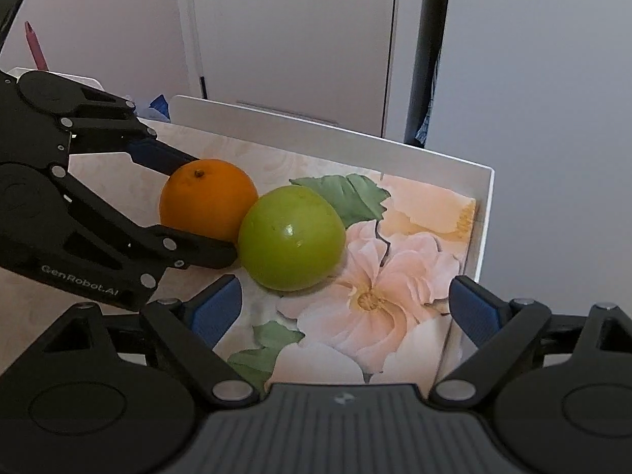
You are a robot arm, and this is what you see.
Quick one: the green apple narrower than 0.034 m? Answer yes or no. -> No
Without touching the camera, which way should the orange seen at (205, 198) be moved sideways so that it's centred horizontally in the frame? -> Right
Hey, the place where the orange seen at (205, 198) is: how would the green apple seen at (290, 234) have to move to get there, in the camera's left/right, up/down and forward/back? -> Left by 0.048 m / up by 0.017 m / forward by 0.015 m
